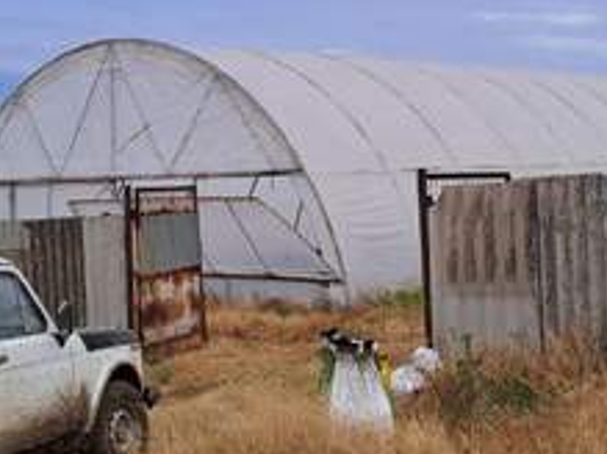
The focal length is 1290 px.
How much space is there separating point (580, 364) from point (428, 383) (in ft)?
4.16

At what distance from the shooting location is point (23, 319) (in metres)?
8.88

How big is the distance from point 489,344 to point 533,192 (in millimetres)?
1424

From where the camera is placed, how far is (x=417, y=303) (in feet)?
59.0

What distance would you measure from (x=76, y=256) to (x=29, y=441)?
795 cm

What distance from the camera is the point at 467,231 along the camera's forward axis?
460 inches

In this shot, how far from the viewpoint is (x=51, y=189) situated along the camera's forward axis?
21992mm

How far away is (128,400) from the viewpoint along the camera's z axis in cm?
979

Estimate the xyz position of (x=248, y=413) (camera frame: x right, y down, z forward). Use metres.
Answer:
(-0.42, 1.43, 9.85)

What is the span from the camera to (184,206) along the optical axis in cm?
1851

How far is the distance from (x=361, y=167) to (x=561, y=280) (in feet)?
29.1

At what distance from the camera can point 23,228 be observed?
16.4 m

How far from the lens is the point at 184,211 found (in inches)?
680

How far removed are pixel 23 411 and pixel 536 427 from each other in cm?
331

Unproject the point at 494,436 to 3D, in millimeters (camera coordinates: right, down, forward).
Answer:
(1162, 1270, 7736)

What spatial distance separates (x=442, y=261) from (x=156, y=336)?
5.57 meters

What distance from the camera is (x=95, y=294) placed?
16.4 m

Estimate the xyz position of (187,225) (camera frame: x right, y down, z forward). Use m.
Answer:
(-1.53, -0.01, 17.19)
